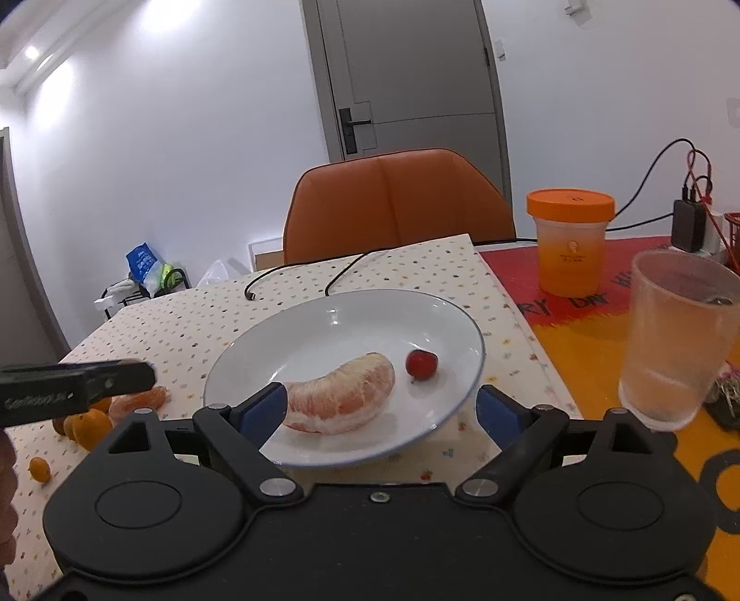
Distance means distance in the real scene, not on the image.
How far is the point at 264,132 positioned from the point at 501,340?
1.678 metres

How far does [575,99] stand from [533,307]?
93.2cm

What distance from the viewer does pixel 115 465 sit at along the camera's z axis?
0.051 meters

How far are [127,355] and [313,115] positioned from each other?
1.499 metres

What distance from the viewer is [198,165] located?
157.0 cm

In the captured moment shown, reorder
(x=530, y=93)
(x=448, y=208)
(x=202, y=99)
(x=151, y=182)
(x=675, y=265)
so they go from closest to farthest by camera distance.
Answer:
(x=675, y=265) < (x=448, y=208) < (x=530, y=93) < (x=202, y=99) < (x=151, y=182)

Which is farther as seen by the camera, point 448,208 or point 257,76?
point 257,76

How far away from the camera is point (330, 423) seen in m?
0.194

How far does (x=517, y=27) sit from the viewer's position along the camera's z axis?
97.8 cm

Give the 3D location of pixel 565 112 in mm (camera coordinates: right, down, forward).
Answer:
(620, -657, 911)

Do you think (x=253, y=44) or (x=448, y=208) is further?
(x=253, y=44)

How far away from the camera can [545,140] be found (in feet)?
3.672

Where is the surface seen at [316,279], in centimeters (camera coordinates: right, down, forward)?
(-9.4, -4.0, 49.3)

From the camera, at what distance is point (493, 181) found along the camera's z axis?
161.7cm

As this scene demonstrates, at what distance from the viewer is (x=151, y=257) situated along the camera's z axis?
1.704 meters

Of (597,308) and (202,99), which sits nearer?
(597,308)

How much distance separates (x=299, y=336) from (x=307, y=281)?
19.5 cm

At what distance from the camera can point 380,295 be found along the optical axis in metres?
0.326

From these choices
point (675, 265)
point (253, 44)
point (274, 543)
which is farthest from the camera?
point (253, 44)

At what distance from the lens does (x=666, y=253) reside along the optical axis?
0.175 metres

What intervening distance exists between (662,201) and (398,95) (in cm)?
128.5

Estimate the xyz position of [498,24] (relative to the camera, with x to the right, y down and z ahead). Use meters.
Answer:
(0.536, -1.293, 1.123)

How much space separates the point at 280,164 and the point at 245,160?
0.628 ft
